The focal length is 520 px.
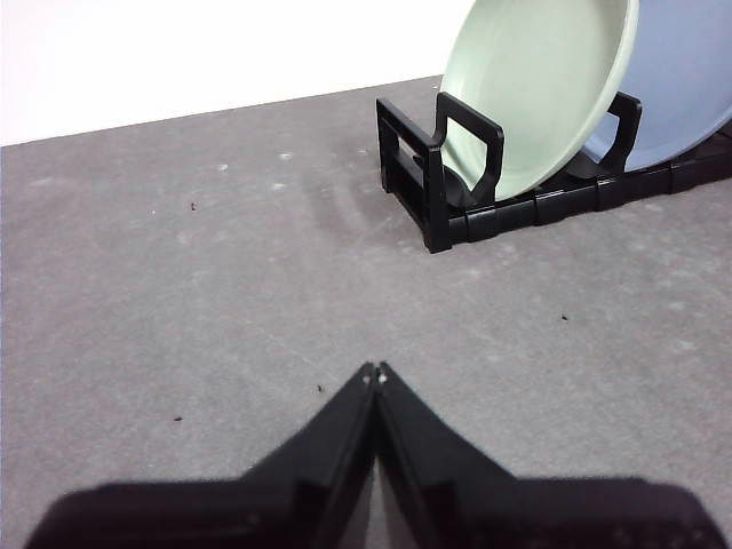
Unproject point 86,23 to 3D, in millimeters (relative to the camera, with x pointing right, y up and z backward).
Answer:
(-329, 288, -594)

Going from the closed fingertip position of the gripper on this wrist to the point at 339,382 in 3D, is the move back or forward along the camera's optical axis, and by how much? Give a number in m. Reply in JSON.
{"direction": "forward", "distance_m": 0.141}

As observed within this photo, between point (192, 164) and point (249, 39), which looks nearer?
point (192, 164)

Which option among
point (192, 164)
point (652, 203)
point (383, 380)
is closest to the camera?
point (383, 380)

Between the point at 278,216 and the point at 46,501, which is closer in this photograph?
the point at 46,501

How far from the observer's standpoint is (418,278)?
1.127 ft

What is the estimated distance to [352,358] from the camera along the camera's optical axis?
0.287 metres

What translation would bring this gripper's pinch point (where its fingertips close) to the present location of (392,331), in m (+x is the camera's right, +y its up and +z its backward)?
(0.011, -0.006, -0.170)

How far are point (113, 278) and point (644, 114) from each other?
0.406m

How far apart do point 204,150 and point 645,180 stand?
432 mm

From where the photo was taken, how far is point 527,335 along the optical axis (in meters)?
0.289

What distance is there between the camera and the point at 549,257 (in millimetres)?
350

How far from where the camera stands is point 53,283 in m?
0.373

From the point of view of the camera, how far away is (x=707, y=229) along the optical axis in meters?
0.361

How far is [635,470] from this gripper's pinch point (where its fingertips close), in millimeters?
148

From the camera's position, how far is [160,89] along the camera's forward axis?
0.653 metres

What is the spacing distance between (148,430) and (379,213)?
9.34 inches

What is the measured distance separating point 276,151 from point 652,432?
0.441 metres

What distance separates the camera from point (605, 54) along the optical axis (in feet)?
1.053

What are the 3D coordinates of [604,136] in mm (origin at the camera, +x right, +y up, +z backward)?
(177, 107, -403)

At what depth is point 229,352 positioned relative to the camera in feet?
0.980

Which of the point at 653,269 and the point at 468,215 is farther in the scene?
the point at 468,215

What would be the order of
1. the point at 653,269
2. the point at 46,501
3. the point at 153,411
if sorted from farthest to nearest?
1. the point at 653,269
2. the point at 153,411
3. the point at 46,501

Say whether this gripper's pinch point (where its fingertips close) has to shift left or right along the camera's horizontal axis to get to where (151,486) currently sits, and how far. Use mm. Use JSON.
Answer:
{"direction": "left", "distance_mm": 24}

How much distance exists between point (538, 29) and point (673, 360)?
260mm

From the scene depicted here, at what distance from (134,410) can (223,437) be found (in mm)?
55

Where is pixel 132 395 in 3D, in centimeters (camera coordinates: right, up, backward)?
(-12.9, -6.4, -27.8)
